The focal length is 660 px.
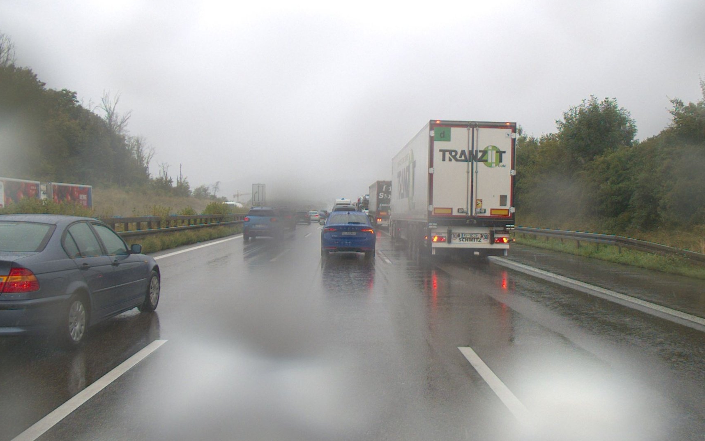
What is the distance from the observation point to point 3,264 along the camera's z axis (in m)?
6.24

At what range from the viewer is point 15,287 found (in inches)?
247

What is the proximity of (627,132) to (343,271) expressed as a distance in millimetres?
23149

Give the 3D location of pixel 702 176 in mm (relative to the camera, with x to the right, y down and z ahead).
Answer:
(12940, -1557, 24266)

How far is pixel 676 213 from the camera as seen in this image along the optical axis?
25.5 metres

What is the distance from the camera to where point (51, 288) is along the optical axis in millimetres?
6385

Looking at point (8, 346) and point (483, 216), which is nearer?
point (8, 346)

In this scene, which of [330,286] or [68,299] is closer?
[68,299]

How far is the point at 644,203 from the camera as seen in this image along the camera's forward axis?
2776 cm

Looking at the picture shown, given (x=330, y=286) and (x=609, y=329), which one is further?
(x=330, y=286)

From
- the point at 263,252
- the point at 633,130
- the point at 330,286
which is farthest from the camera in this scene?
the point at 633,130

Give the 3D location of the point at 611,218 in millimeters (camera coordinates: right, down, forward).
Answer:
(12519, -87, 31817)

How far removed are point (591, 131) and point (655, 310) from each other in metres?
27.4

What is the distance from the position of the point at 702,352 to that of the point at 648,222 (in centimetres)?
2248

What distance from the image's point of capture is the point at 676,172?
1003 inches

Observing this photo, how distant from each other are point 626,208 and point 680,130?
5.86 metres

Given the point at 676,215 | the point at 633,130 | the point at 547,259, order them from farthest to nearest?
the point at 633,130 > the point at 676,215 > the point at 547,259

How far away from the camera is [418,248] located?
1939cm

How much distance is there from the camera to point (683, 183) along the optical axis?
2434 centimetres

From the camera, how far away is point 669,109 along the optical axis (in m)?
26.7

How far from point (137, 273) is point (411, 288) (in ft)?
37.5

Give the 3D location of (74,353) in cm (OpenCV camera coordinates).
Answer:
(-273, 125, 660)

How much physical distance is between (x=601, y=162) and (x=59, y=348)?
31881 millimetres
